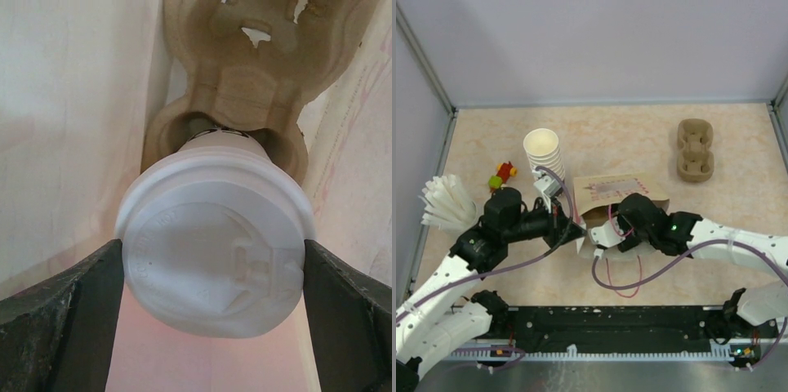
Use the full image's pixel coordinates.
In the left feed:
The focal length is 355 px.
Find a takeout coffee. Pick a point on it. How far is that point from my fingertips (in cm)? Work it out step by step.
Where the fingertips would meet: at (214, 247), depth ~ 14.9 cm
Takeout coffee: at (211, 261), depth ~ 13.2 cm
Ahead = object depth - fingertip depth = 13.2 - 14.9 = -1.7 cm
Right of the fingertips ~ -0.1 cm
Down from the fingertips ~ 0.3 cm
Distance = sqrt(ahead**2 + right**2 + down**2) = sqrt((-1.7)**2 + (-0.1)**2 + 0.3**2) = 1.7 cm
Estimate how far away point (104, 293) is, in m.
0.114
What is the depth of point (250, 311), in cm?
13.9
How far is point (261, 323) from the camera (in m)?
0.141
